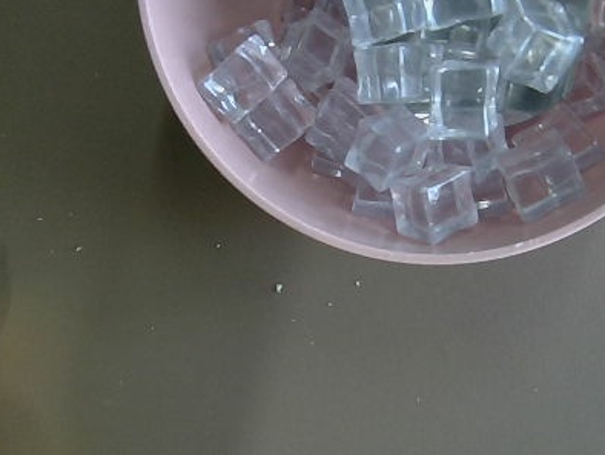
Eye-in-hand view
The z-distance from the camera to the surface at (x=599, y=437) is 32.8 centimetres.
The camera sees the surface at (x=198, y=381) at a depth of 34.2 centimetres.
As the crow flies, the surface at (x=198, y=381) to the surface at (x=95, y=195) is 10.3 centimetres.
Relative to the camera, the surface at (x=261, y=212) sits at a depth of 33.8 centimetres.
